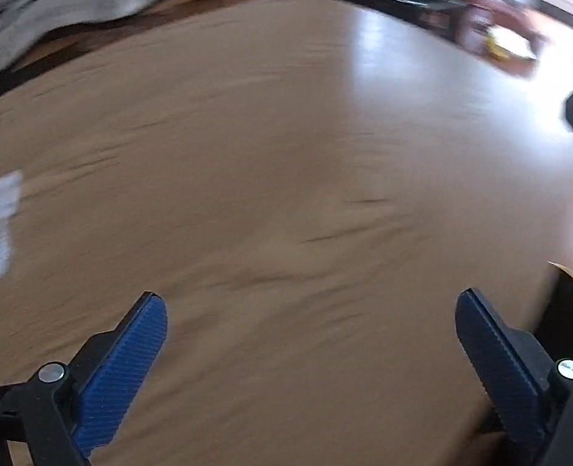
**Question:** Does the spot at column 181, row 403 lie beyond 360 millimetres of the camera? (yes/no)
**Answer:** No.

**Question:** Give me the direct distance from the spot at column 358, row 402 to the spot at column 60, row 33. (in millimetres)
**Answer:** 1063 millimetres.

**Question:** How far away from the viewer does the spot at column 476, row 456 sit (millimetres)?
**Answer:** 156 millimetres.

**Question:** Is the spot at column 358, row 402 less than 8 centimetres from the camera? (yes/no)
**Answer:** No.

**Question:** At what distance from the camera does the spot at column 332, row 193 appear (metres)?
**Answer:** 0.266 metres.

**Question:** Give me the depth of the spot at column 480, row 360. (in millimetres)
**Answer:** 91 millimetres.

